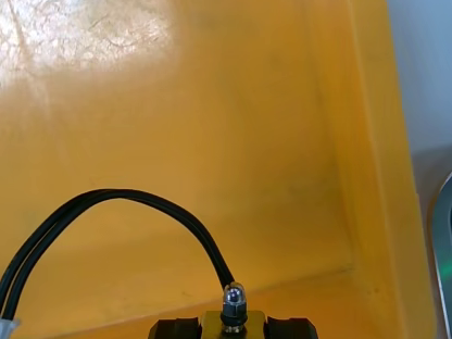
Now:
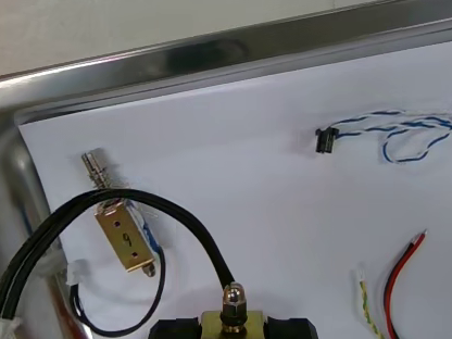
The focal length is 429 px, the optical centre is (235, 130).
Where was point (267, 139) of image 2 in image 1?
out of view
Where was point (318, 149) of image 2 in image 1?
out of view
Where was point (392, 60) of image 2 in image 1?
out of view
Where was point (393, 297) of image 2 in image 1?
out of view
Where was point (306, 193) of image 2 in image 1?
out of view
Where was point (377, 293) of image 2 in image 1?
out of view
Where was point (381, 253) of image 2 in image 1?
out of view
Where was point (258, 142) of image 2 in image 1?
out of view
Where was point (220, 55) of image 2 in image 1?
out of view
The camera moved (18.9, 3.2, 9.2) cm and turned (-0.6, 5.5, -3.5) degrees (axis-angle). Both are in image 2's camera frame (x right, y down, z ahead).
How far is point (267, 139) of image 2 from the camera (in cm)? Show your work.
Match in image 1: out of view, so can't triangulate
Depth ≈ 18.4 cm
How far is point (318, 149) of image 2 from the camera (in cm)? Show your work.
Match in image 1: out of view, so can't triangulate
Depth ≈ 18.4 cm
